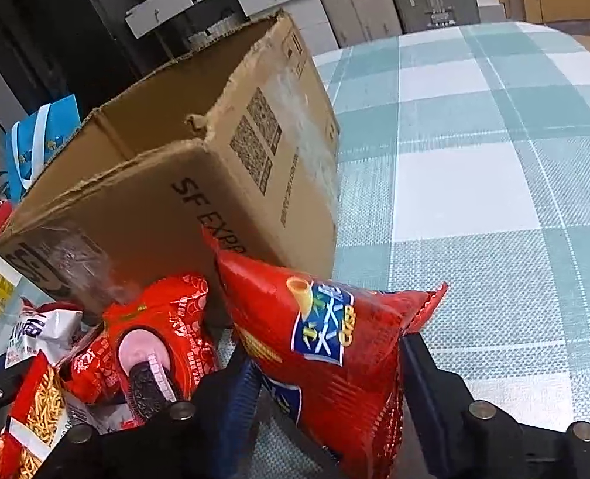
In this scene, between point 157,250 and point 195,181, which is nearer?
point 195,181

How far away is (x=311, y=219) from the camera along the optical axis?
0.163 meters

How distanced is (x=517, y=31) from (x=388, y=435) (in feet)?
1.425

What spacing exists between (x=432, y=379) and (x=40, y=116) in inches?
28.27

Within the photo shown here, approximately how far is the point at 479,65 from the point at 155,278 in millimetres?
318

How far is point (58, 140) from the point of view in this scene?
0.538 metres

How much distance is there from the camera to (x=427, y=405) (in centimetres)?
7.7

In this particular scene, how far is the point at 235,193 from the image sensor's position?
0.356ft

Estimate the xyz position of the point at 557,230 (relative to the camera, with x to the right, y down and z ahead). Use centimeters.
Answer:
(12.8, -0.6, 14.2)

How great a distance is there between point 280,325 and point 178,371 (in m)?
0.062

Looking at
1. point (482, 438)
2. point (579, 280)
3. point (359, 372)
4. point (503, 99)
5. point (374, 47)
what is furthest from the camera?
point (374, 47)

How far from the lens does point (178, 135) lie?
28.9cm

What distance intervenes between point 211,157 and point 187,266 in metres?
0.058

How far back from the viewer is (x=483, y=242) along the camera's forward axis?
157 mm

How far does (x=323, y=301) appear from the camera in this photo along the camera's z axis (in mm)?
103

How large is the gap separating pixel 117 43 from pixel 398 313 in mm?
2221

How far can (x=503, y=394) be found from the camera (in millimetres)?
109

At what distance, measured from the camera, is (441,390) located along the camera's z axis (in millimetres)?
79

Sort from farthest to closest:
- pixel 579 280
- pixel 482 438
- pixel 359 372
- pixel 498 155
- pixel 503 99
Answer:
pixel 503 99, pixel 498 155, pixel 579 280, pixel 359 372, pixel 482 438

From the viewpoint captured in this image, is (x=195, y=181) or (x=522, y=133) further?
(x=522, y=133)

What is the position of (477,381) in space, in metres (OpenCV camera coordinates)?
(0.069, 0.054, 0.117)

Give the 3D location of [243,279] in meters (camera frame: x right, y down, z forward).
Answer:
(-0.015, 0.011, 0.102)

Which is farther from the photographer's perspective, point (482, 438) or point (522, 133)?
point (522, 133)
